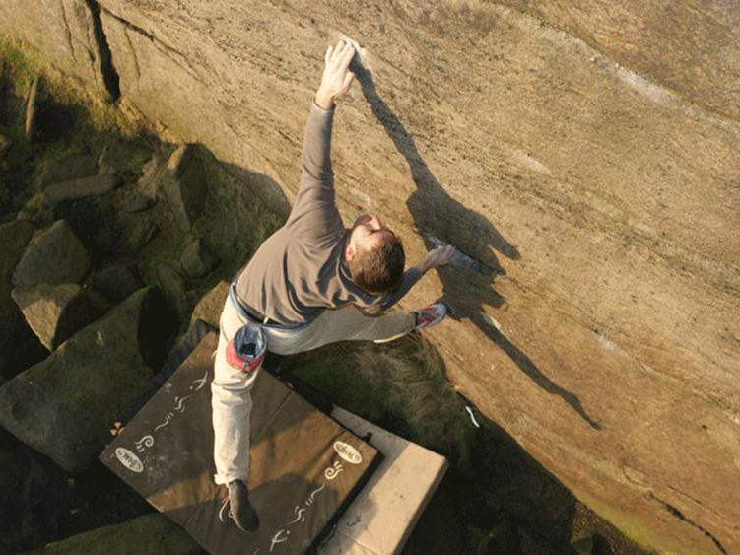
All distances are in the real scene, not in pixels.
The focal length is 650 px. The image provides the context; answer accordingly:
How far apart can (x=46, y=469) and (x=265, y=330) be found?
254cm

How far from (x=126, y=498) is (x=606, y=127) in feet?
13.9

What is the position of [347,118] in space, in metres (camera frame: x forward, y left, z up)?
(3.67, 0.13, 0.90)

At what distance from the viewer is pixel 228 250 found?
5.33m

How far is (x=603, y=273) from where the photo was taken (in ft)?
10.9

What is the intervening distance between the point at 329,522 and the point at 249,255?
7.23 ft

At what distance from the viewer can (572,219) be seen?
322 centimetres

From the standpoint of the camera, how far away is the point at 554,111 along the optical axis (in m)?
2.93

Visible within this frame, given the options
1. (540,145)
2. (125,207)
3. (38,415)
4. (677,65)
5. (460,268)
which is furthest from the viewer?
(125,207)

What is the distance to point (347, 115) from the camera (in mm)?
3654

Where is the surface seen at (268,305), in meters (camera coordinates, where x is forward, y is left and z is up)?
(3.48, 0.55, -0.15)

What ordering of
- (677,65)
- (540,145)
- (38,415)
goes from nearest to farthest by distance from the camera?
(677,65) < (540,145) < (38,415)

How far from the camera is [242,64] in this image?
400 centimetres

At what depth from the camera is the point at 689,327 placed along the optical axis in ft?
10.5

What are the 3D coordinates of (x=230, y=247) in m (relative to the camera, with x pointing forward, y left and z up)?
(5.32, 1.15, 0.24)

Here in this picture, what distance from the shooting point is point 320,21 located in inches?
133

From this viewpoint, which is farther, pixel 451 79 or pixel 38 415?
pixel 38 415

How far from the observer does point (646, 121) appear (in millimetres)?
2743

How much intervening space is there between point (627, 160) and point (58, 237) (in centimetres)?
435

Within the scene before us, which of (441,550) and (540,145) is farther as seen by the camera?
(441,550)

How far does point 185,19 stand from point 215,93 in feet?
1.75

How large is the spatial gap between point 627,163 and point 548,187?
41cm

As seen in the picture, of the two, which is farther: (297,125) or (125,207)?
(125,207)
